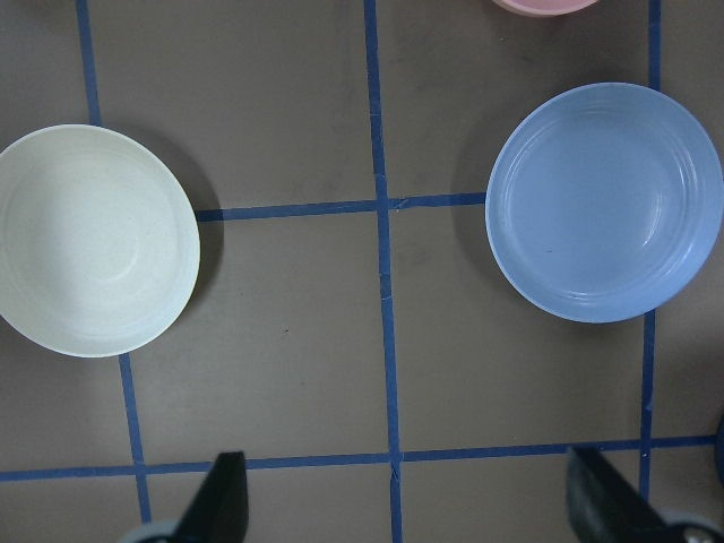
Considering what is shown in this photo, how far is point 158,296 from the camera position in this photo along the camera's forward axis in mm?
472

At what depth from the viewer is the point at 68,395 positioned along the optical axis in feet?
1.629

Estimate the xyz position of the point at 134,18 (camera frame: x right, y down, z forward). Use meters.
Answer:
(-0.201, -0.213, 0.445)

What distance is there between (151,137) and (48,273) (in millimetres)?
156

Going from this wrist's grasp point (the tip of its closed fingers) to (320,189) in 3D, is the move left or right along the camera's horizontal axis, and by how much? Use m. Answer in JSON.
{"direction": "left", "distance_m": 0.054}

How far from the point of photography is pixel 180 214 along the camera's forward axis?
458mm

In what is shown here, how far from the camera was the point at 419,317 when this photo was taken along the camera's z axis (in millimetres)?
483

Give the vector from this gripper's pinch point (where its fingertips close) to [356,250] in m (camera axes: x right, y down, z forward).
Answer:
(-0.022, -0.076, 0.314)

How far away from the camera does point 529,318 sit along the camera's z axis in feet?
1.582

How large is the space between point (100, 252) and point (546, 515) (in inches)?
19.33

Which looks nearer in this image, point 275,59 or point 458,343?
point 275,59

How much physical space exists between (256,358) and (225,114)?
0.221 meters

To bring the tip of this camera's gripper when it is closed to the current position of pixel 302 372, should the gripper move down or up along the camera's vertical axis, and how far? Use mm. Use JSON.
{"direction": "down", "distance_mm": 39}

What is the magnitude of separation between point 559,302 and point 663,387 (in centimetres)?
13.7

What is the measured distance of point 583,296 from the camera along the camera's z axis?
47.2 cm

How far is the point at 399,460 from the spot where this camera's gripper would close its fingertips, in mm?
367

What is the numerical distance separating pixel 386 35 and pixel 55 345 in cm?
40.0

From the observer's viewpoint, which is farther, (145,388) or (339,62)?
(145,388)

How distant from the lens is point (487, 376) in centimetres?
49.0

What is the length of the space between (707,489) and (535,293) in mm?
269

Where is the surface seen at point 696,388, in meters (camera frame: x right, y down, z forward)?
(0.309, 0.114, 0.491)

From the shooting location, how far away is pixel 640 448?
0.501 metres

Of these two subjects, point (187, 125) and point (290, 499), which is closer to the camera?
point (187, 125)

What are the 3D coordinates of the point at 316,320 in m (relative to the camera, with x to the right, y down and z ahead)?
(-0.049, 0.049, 0.484)

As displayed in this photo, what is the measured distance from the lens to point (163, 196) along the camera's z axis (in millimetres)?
457
